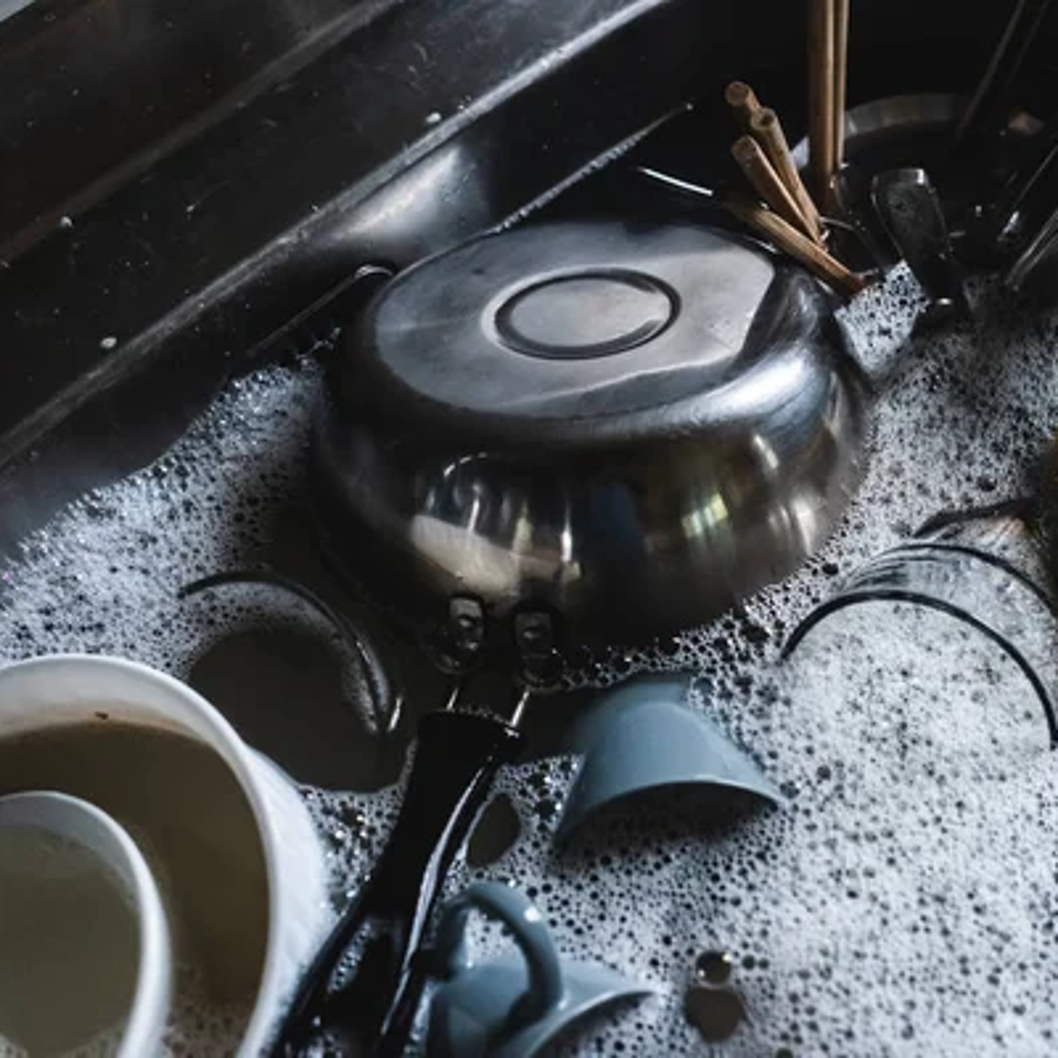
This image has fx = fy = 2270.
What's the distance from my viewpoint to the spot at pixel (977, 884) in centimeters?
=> 75 centimetres
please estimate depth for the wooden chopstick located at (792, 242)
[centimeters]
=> 84 centimetres
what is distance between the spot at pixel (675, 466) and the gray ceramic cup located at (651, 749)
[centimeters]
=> 10 centimetres
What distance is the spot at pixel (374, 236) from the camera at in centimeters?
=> 85 centimetres
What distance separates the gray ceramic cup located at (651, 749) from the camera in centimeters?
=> 74 centimetres
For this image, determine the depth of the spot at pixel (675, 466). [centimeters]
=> 76 centimetres
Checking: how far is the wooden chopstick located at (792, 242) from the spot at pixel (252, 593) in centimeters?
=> 23 centimetres
